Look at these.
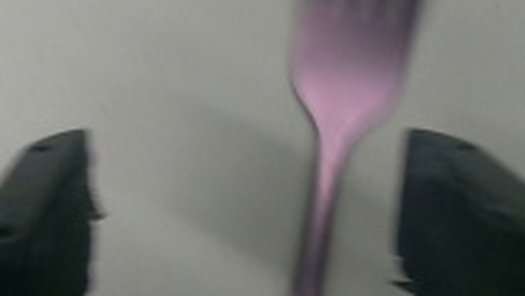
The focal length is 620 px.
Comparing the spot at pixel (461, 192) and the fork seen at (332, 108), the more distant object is the fork seen at (332, 108).
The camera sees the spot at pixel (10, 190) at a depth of 77 mm.
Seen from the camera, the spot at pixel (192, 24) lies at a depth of 136 mm.
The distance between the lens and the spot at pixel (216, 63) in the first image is 136 mm.
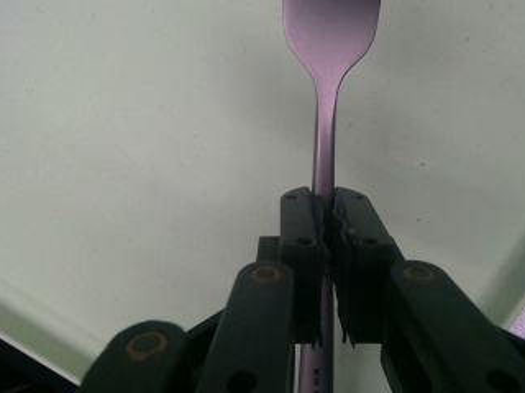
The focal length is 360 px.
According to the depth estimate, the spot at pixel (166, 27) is 151 mm from the camera.
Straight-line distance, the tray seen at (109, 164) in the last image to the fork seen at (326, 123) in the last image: 116 mm.
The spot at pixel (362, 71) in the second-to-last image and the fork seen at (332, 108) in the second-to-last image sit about 10 mm from each other.
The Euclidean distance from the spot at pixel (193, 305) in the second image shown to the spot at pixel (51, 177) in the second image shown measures 89 mm.
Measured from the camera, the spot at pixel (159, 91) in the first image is 136 mm away.
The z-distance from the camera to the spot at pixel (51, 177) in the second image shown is 174 mm.
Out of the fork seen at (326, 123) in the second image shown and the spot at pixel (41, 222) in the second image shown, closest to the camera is the fork seen at (326, 123) in the second image shown.
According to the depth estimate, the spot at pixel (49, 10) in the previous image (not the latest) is 137 mm from the camera.
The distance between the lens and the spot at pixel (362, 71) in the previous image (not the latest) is 135 mm.
